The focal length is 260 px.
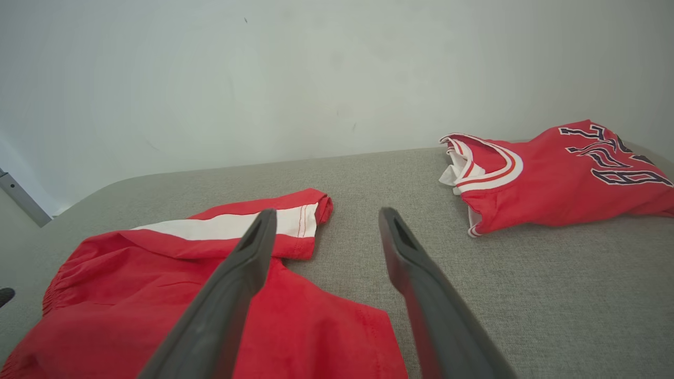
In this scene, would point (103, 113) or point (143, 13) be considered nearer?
point (143, 13)

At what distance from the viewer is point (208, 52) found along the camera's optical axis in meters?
0.525

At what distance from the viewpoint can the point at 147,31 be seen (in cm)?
52.4

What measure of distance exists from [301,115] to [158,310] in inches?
17.82

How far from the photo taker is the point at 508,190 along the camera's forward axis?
9.25 inches

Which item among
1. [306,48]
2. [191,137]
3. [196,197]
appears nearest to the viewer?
[196,197]

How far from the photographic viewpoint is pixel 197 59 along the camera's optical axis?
21.12 inches

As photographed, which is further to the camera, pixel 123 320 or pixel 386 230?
pixel 123 320

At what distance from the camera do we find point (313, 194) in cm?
28.3

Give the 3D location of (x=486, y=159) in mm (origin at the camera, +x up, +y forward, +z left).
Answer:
(31, 289, -169)

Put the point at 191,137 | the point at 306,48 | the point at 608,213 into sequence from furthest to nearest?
the point at 191,137, the point at 306,48, the point at 608,213

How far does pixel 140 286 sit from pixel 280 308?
139mm

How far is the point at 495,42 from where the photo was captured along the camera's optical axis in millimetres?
435

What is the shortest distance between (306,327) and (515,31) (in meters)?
0.540

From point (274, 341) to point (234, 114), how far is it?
0.534m

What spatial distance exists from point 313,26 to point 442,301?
1.712ft

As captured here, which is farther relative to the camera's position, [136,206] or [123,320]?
[136,206]

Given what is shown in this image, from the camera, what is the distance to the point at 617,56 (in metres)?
0.409

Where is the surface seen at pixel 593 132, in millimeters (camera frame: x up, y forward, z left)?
(63, 286, -296)

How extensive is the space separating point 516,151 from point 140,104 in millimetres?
776

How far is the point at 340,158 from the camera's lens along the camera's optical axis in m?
0.433

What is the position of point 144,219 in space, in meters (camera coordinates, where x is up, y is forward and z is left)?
(-0.046, 0.360, 0.271)

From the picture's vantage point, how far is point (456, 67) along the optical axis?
1.530ft
